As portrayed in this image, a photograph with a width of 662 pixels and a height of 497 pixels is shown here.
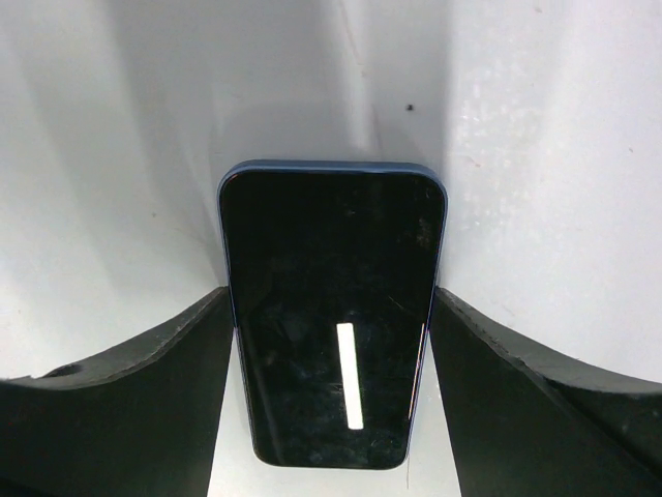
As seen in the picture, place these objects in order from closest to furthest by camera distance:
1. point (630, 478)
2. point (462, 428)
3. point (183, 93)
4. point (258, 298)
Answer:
point (630, 478), point (462, 428), point (183, 93), point (258, 298)

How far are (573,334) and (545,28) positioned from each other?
11.8 centimetres

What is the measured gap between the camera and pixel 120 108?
13.3 cm

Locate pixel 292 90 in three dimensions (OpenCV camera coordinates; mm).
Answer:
(-13, -49, 129)

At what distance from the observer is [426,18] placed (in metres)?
0.119

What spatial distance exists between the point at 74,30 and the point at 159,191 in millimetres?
53

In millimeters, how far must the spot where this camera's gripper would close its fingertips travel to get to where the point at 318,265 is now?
12

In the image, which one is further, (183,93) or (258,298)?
(258,298)

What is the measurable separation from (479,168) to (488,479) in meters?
0.093

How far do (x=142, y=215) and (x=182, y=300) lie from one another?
38mm

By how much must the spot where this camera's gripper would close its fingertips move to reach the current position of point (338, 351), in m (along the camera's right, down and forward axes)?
(0.003, 0.025, 0.012)

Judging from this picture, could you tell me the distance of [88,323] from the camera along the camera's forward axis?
171mm

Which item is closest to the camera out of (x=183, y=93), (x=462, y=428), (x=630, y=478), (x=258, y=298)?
(x=630, y=478)

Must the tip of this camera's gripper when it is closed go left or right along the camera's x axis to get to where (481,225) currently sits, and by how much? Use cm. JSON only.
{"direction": "right", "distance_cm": 5.4}

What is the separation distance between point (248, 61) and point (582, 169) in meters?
0.115

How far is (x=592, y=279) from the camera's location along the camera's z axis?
0.156 m

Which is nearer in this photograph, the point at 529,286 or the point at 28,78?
the point at 28,78

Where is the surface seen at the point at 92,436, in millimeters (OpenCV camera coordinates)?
(-37, 29, 62)

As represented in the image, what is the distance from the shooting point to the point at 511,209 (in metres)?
0.144

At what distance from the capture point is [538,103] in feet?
0.421

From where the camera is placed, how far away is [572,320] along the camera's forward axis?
164 mm

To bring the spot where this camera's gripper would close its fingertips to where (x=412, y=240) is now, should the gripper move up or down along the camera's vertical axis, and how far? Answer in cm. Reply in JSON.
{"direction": "up", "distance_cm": 1.9}

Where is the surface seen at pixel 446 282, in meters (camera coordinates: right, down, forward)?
(0.043, 0.014, 0.158)

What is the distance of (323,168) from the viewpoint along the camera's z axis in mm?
130

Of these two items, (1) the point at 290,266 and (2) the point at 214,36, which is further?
(1) the point at 290,266

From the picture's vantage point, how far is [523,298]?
0.525 feet

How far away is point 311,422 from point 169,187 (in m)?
0.116
